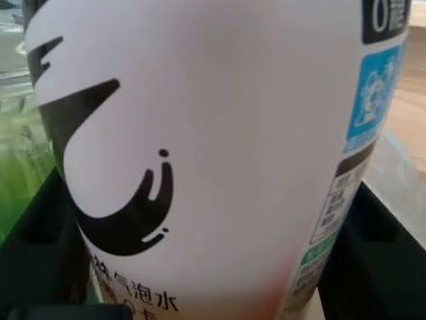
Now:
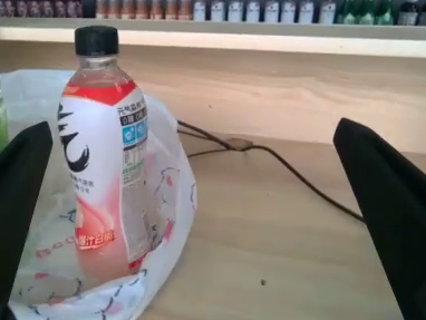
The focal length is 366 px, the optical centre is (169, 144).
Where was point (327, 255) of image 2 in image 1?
out of view
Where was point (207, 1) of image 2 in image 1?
out of view
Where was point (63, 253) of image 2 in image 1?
out of view
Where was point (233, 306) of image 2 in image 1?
out of view
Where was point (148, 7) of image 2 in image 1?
out of view
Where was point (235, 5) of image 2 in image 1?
hidden
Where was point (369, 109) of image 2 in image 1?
out of view
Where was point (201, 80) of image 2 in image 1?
hidden
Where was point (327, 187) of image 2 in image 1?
out of view
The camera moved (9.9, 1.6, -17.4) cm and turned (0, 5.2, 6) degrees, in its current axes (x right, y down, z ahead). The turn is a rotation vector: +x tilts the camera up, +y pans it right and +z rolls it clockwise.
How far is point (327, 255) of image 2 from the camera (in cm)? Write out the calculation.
In image 1: out of view, so can't triangulate
Estimated depth: about 32.5 cm
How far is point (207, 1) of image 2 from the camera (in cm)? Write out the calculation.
In image 1: out of view, so can't triangulate
Estimated depth: about 169.9 cm
